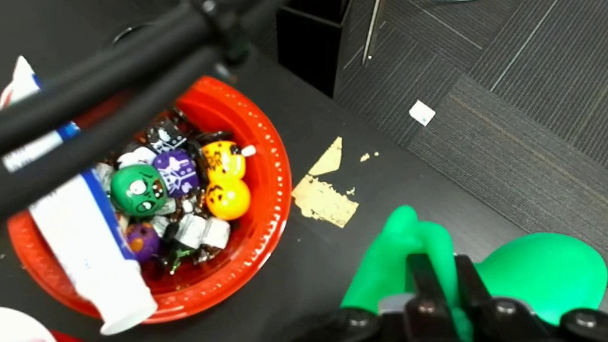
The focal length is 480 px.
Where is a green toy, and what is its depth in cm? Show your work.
Location: (139, 189)
Endpoints: (139, 165), (139, 216)
Size in pixels = 216 - 165 = 51 px
Actual size ~ 3.2 cm
Depth = focal length * actual size / size in pixels = 480 * 3.2 / 51 = 30.1 cm
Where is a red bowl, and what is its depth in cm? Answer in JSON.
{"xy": [189, 291], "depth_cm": 29.3}
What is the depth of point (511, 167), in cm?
127.3
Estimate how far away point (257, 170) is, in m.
0.33
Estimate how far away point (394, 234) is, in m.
0.18
